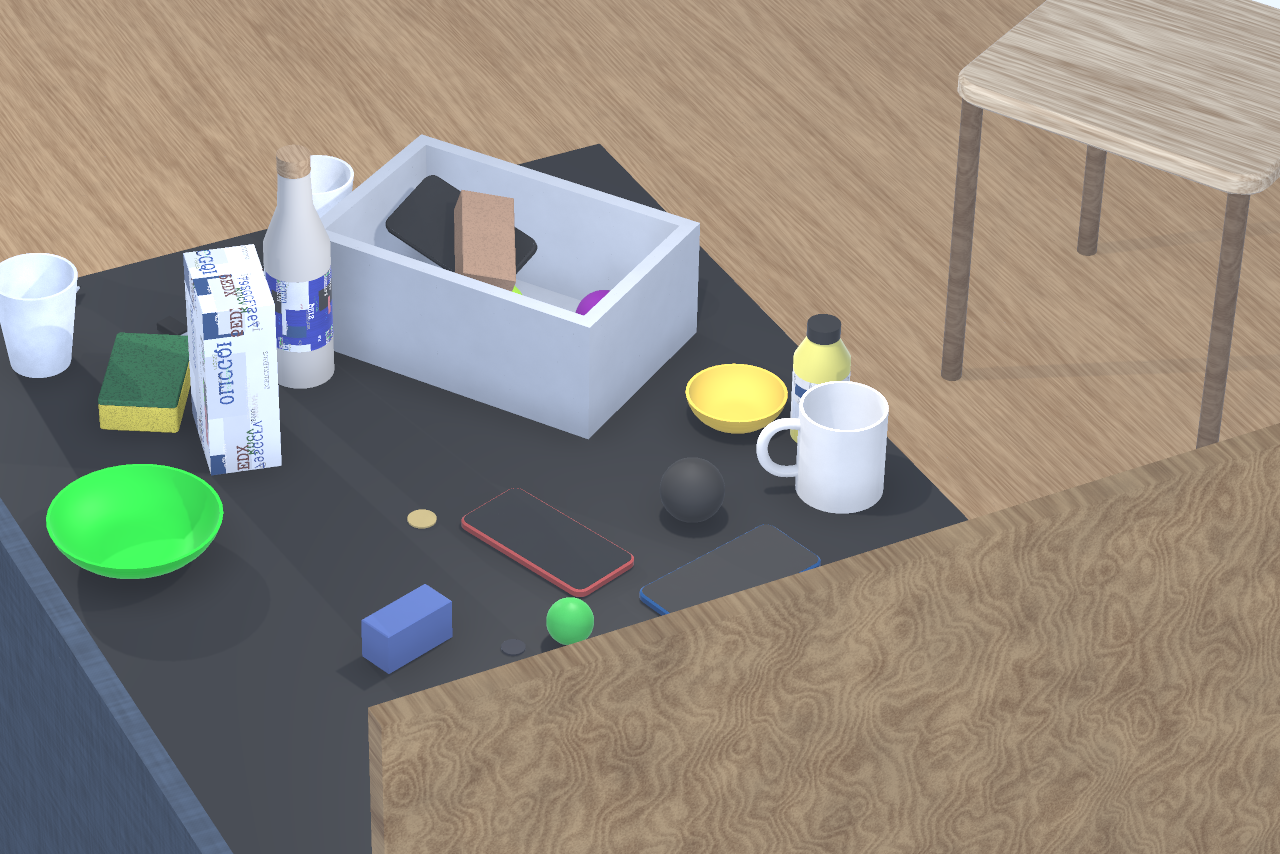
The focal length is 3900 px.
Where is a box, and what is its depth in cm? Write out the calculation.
Position in the image: (485, 238)
Edge pixels: (455, 241), (514, 241)
Span in pixels = 514 − 455 = 59 px
Physical span ≈ 5.5 cm
Depth = focal length × physical span / span in pixels = 3900 × 5.5 / 59 = 363.6 cm
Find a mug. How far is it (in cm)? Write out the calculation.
Position in the image: (835, 447)
Edge pixels: (757, 441), (885, 450)
Span in pixels = √((885 − 757)² + (450 − 441)²) = 128 px
Physical span ≈ 11.1 cm
Depth = focal length × physical span / span in pixels = 3900 × 11.1 / 128 = 338.2 cm
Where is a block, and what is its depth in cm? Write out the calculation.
Position in the image: (406, 628)
Edge pixels: (362, 654), (451, 603)
Span in pixels = √((451 − 362)² + (654 − 603)²) = 103 px
Physical span ≈ 8.5 cm
Depth = focal length × physical span / span in pixels = 3900 × 8.5 / 103 = 321.8 cm
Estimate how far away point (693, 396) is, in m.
3.506
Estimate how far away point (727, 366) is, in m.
3.528
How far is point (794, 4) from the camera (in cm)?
606.4
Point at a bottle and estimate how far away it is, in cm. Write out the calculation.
Position in the image: (299, 276)
Edge pixels: (264, 268), (330, 265)
Span in pixels = √((330 − 264)² + (268 − 265)²) = 66 px
Physical span ≈ 5.9 cm
Depth = focal length × physical span / span in pixels = 3900 × 5.9 / 66 = 348.6 cm
